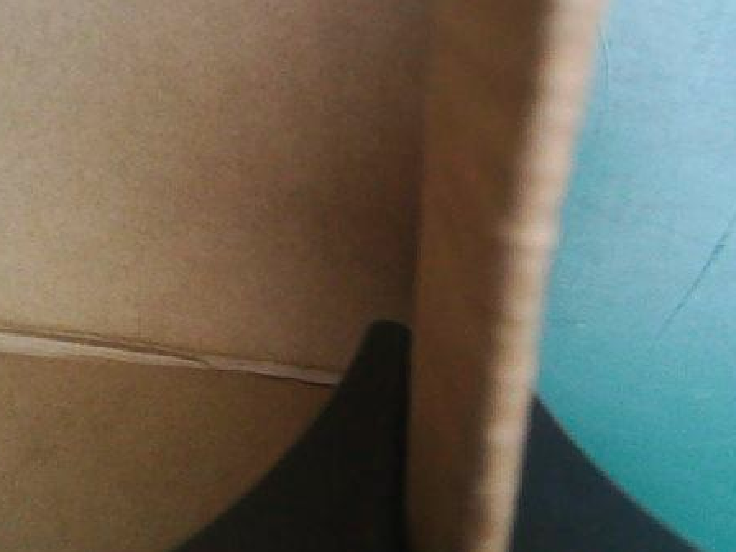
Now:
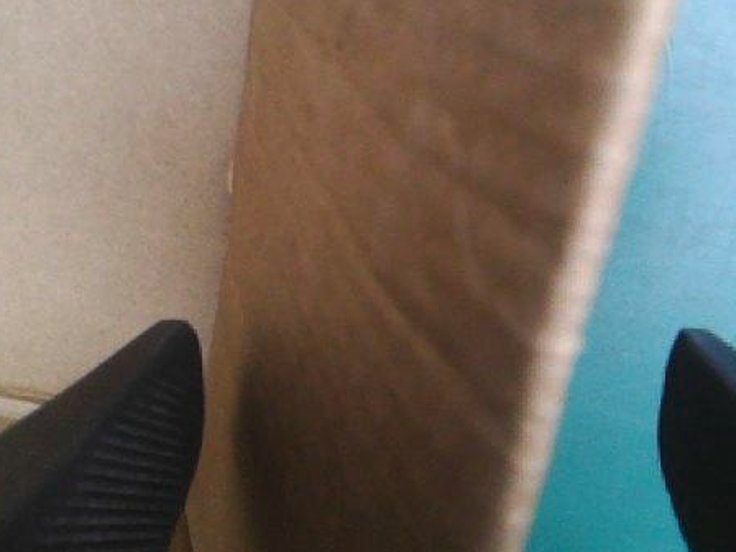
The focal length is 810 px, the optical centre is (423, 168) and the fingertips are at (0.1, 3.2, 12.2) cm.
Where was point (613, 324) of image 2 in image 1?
[569, 297]
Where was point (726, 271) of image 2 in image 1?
[666, 247]
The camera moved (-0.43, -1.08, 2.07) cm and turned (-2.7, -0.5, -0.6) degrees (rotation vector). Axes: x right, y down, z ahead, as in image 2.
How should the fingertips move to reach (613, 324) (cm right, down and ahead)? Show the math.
Same point in image 1: (569, 297)
Lens distortion: small
Corrected for the turn = (569, 297) rotated by (2.7, 0.5, 0.6) degrees = (574, 260)
Disparity in y = 260 - 324 = -64 px
Pixels from centre = 260 - 168 = 92 px
Depth = (focal length · move down - pixels from centre · move ahead) / disparity = (810 · (-1.08) - 92 · 2.07) / (-64) = (-874.8 - 190.44) / (-64) = -1065.24 / (-64) = 16.6 cm
Right of the camera = (x - centre x) · depth / focal length = (613 - 423) · 16.6 / 810 = 3.9 cm
Down from the camera = (y - centre y) · depth / focal length = (324 - 168) · 16.6 / 810 = 3.2 cm
From the fingertips = (right, down, depth) - fingertips = (3.9, 3.2, 16.6) - (0.1, 3.2, 12.2) = (3.8, 0.0, 4.4) cm
Between the fingers? no
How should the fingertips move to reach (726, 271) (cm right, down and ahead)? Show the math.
Same point in image 1: (666, 247)
Lens distortion: small
Corrected for the turn = (666, 247) rotated by (2.7, 0.5, 0.6) degrees = (672, 211)
Disparity in y = 211 - 271 = -60 px
Pixels from centre = 211 - 168 = 43 px
Depth = (focal length · move down - pixels from centre · move ahead) / disparity = (810 · (-1.08) - 43 · 2.07) / (-60) = (-874.8 - 89.01) / (-60) = -963.81 / (-60) = 16.1 cm
Right of the camera = (x - centre x) · depth / focal length = (726 - 423) · 16.1 / 810 = 6.0 cm
Down from the camera = (y - centre y) · depth / focal length = (271 - 168) · 16.1 / 810 = 2.0 cm
From the fingertips = (right, down, depth) - fingertips = (6.0, 2.0, 16.1) - (0.1, 3.2, 12.2) = (5.9, -1.2, 3.9) cm
Between the fingers? no
